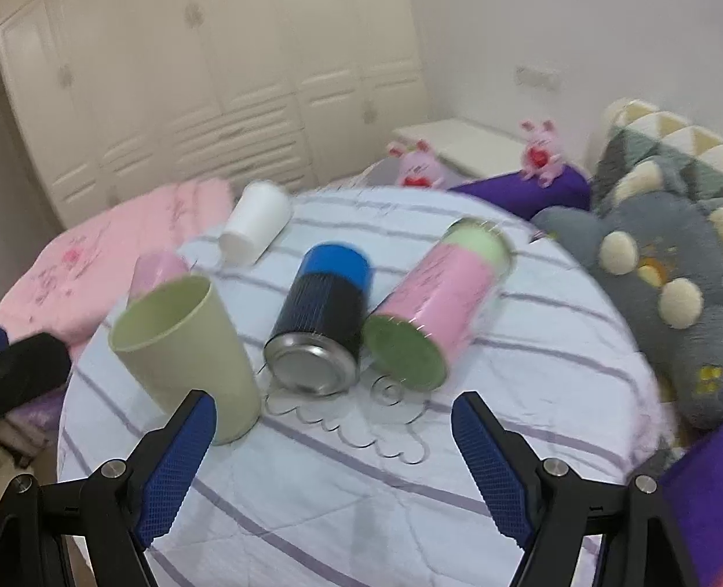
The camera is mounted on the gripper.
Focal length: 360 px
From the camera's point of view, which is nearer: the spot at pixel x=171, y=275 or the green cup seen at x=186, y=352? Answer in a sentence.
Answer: Of the spot at pixel x=171, y=275 and the green cup seen at x=186, y=352, the lower depth value goes to the green cup seen at x=186, y=352.
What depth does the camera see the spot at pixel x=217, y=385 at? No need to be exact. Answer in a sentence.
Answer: By my estimate, the spot at pixel x=217, y=385 is 8 in from the camera.
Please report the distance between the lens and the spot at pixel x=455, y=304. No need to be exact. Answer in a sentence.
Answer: Looking through the camera, the spot at pixel x=455, y=304 is about 9 in away.
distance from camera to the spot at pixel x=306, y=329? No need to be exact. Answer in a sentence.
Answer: The range from the camera to the spot at pixel x=306, y=329 is 9 in.
